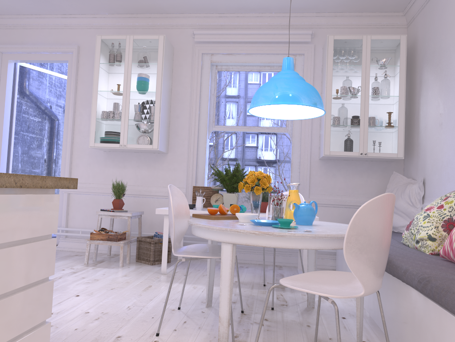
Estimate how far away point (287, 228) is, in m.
2.19
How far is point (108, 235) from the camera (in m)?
4.04
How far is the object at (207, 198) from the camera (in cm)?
439.5
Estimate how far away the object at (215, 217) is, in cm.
272.0
